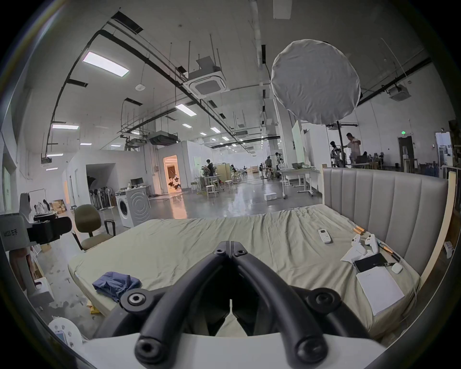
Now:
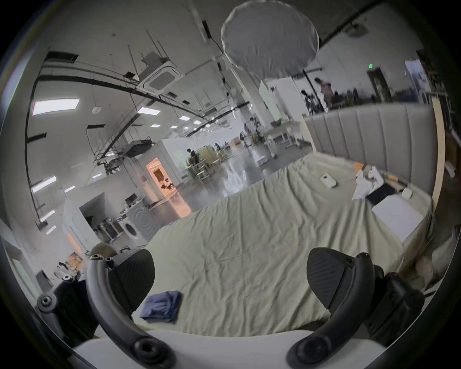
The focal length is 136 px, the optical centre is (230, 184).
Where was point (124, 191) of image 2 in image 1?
[134, 172]
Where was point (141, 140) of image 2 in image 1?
[169, 133]
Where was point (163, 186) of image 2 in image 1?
[171, 183]
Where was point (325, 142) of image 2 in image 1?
[335, 198]
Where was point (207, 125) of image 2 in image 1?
[234, 144]
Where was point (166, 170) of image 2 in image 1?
[180, 170]
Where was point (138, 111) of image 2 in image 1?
[176, 106]
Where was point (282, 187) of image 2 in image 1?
[278, 227]
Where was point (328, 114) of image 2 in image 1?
[347, 170]
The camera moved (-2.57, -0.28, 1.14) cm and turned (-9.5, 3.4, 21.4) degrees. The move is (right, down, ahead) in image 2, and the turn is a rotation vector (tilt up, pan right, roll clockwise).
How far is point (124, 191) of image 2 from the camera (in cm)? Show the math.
Same point in image 1: (134, 172)
Lens distortion: too large to triangulate
Depth by eye ≈ 621.6 cm
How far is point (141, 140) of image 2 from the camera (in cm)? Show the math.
Same point in image 1: (169, 133)
Lens distortion: too large to triangulate
Depth by eye ≈ 612.2 cm
